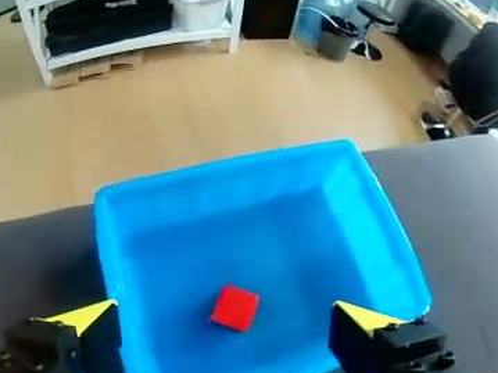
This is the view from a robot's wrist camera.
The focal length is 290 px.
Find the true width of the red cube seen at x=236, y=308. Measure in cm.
roughly 2.9 centimetres
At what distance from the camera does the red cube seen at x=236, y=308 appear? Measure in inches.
roughly 8.1 inches
